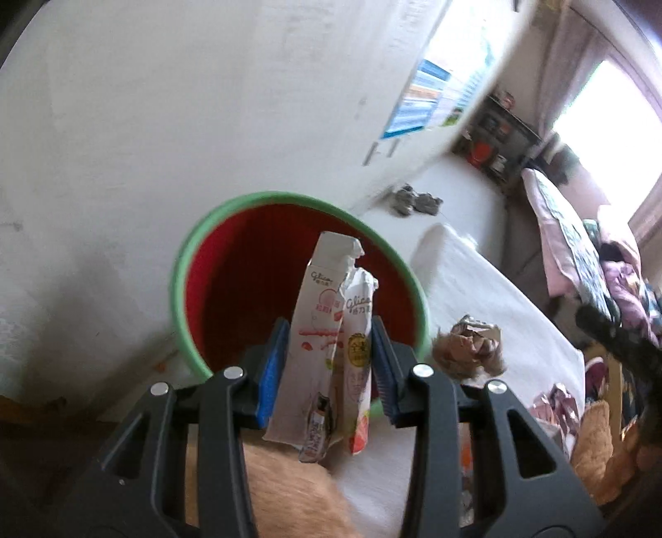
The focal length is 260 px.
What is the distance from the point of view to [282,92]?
0.973 feet

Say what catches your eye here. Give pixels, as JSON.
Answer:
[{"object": "fluffy tan cushion", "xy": [289, 492]}]

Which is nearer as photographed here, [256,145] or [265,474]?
[265,474]

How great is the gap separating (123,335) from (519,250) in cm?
153.5

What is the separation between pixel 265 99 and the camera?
0.286 m

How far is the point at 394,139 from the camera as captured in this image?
0.767 metres

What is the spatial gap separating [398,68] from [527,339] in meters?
0.613

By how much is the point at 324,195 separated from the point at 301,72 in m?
0.392

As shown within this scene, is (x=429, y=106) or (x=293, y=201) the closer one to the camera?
(x=293, y=201)

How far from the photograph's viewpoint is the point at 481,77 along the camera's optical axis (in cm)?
105.3

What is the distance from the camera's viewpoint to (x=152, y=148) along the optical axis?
208 mm

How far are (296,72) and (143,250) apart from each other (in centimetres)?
33.1

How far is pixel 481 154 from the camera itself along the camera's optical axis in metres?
2.061

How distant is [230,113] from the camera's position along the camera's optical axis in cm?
26.2

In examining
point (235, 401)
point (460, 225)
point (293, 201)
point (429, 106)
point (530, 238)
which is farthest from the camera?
point (460, 225)

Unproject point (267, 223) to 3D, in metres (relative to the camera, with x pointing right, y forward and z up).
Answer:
(-0.074, 0.294, 0.044)

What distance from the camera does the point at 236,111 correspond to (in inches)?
10.50

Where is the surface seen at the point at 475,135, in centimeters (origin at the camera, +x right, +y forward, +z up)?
(145.2, 201.5, 125.3)
